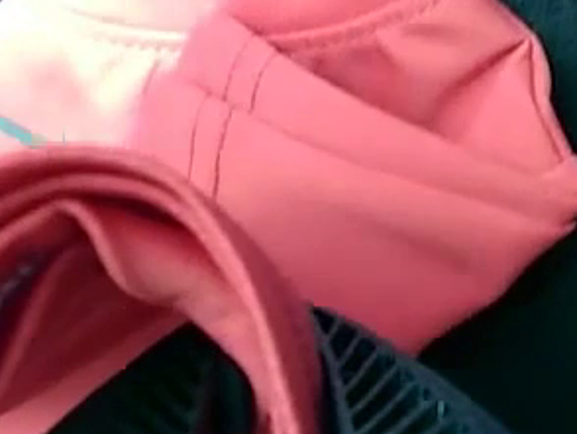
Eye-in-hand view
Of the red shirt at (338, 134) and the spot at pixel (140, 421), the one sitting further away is the red shirt at (338, 134).
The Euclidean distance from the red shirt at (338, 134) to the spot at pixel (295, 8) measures 2.8 centimeters.
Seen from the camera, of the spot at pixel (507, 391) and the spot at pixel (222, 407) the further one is the spot at pixel (507, 391).
